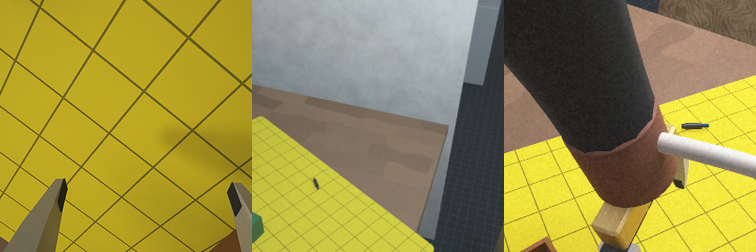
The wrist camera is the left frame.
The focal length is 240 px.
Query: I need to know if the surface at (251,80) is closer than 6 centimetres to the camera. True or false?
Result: False
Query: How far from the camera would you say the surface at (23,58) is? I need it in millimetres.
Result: 170 millimetres
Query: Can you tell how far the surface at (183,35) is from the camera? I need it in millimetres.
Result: 140 millimetres
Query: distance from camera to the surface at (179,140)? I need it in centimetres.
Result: 16.9 centimetres
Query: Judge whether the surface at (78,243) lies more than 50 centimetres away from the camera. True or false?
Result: False
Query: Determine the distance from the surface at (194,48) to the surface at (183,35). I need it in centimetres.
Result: 1.0 centimetres
